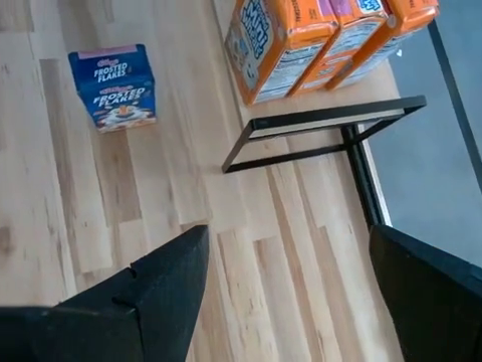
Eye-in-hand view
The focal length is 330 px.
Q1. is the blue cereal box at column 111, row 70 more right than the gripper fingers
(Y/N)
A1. N.

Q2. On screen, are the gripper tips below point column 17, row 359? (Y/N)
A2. N.

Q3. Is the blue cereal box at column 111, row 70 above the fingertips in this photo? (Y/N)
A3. Y.

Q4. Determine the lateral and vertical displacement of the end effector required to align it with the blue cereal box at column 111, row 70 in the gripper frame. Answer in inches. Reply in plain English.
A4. To center the blue cereal box at column 111, row 70 on the tool axis, the gripper moves 6in to the left and 2in up.

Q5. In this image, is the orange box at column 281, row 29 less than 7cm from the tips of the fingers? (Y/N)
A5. N.

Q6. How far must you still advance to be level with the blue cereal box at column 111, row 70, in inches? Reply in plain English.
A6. Ignoring sideways offset, the blue cereal box at column 111, row 70 is ahead of the fingertips along the gripper's axis by 9in.

